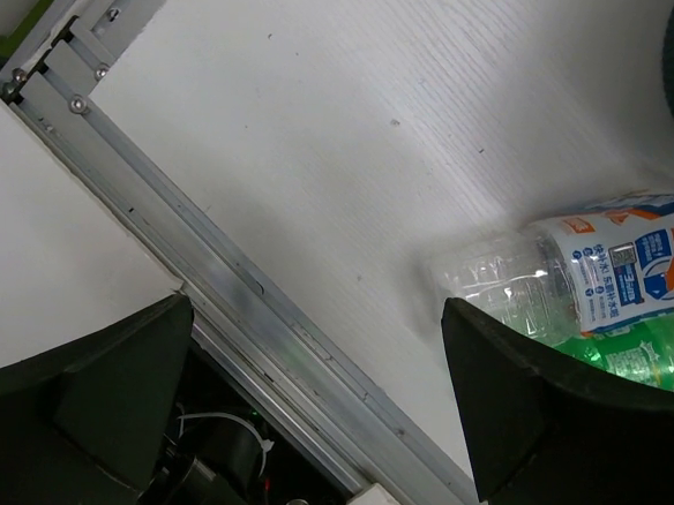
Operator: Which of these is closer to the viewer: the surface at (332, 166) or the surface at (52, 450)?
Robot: The surface at (52, 450)
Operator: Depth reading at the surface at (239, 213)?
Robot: Around 30.6 centimeters
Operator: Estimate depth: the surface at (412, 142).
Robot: Around 28.8 centimeters
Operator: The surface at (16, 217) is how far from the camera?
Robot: Around 31.0 centimeters
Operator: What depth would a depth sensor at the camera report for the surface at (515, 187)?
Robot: Around 28.9 centimeters
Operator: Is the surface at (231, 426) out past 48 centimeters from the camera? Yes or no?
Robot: No
